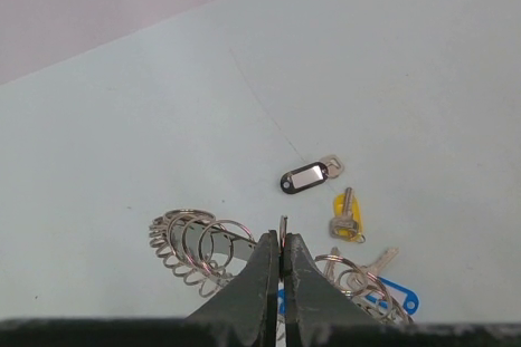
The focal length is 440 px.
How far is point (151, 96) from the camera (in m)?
0.495
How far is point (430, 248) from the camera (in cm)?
38.7
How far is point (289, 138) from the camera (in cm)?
45.4
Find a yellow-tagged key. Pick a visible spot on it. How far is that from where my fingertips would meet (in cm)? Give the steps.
Where the fingertips would meet: pixel (281, 243), depth ~ 14.9 cm
Yellow-tagged key: pixel (346, 227), depth ~ 39.8 cm
Ahead = object depth - fingertip depth = 39.8 - 14.9 = 24.9 cm
Right of the fingertips ~ 5.6 cm
Down from the fingertips ~ 1.4 cm
Total distance = sqrt(ahead**2 + right**2 + down**2) = sqrt(24.9**2 + 5.6**2 + 1.4**2) = 25.6 cm
